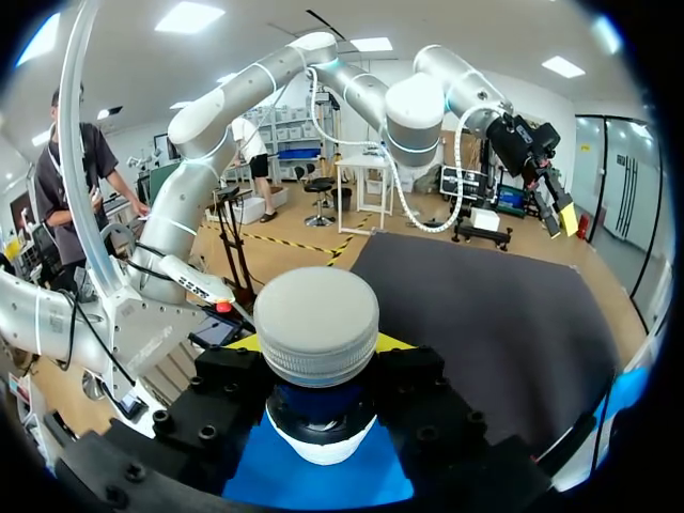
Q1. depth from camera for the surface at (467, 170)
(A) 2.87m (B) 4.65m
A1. A

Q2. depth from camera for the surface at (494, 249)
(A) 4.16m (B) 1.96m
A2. B

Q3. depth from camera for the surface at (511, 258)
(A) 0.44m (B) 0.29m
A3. A

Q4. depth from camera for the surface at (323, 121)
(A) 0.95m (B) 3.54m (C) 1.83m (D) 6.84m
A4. B

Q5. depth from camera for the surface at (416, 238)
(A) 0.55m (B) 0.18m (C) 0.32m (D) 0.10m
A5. A

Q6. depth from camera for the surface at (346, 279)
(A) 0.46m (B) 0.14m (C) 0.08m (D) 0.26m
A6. C

